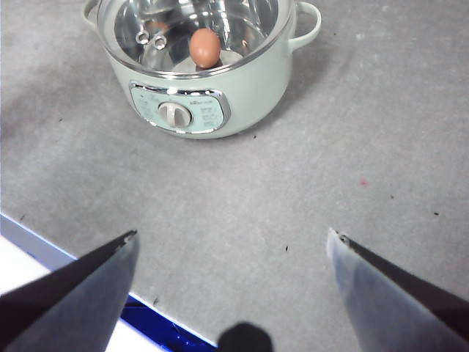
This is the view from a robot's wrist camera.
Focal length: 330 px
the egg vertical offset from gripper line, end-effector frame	up by 7.3 cm
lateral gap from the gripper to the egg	left by 4.4 cm
